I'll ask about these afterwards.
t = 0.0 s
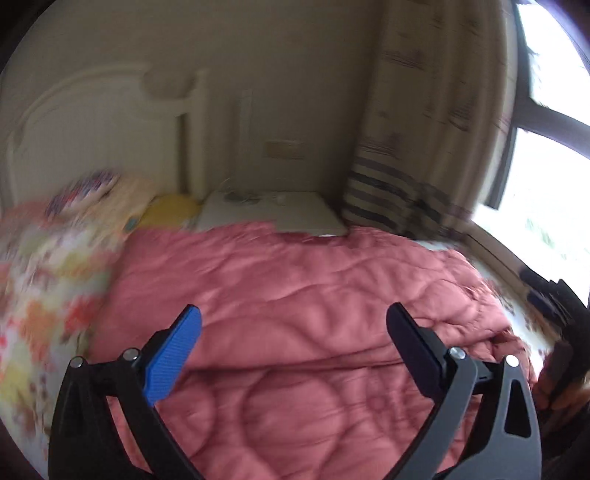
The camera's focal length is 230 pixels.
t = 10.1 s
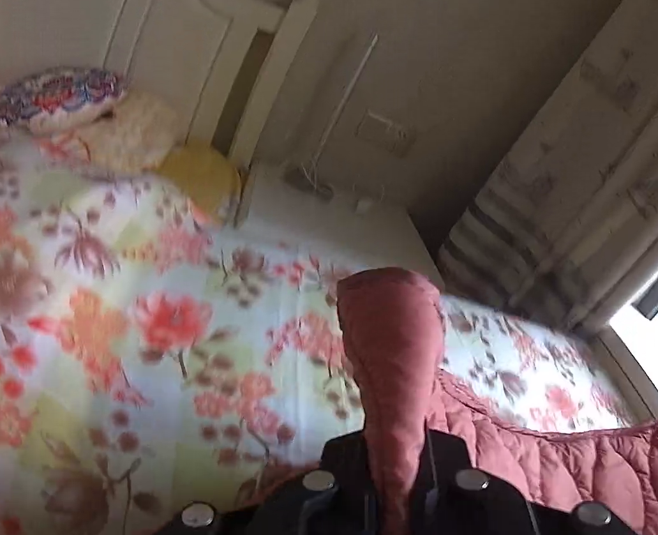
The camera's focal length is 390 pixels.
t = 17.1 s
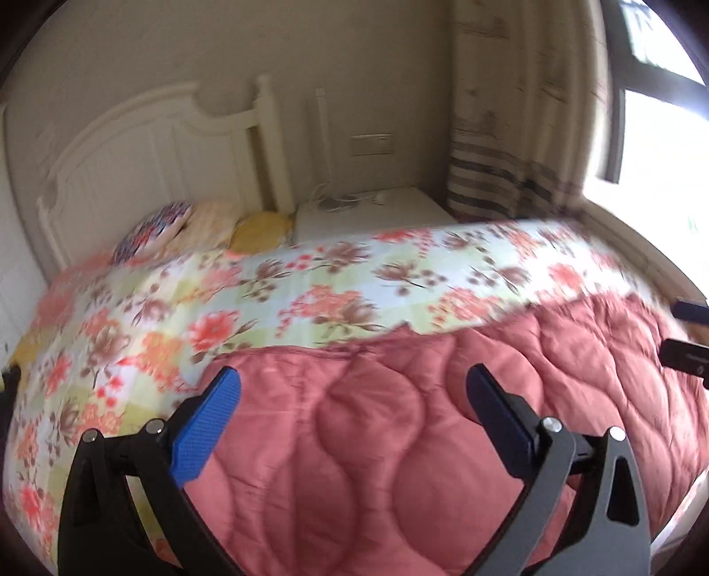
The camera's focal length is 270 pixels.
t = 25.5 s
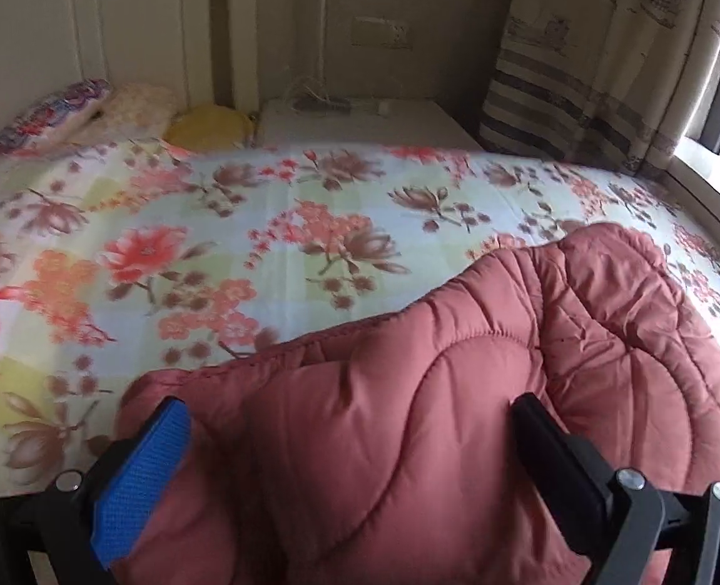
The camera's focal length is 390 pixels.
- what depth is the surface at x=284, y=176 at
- 39.7 centimeters.
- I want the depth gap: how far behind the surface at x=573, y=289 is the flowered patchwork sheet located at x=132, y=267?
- 15.4 centimeters.
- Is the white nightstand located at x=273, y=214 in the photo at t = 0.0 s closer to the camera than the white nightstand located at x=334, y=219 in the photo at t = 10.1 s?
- Yes.
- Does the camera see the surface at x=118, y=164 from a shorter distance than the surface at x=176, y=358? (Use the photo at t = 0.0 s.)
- No.
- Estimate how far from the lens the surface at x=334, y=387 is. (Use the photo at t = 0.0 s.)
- 17.2 centimeters.
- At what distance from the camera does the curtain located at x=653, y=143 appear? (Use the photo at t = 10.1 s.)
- 64.0 centimeters.
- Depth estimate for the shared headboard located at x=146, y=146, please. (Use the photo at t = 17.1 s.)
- 78.5 centimeters.
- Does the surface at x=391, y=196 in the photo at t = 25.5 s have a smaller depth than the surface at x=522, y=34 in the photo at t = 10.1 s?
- Yes.
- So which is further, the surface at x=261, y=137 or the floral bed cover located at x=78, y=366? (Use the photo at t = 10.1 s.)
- The surface at x=261, y=137.
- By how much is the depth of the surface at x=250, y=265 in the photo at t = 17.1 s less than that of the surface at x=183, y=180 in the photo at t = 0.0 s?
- 48.2 centimeters.
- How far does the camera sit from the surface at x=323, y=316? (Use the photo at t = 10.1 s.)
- 44.7 centimeters.
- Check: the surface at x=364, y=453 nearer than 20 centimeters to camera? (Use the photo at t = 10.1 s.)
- Yes.
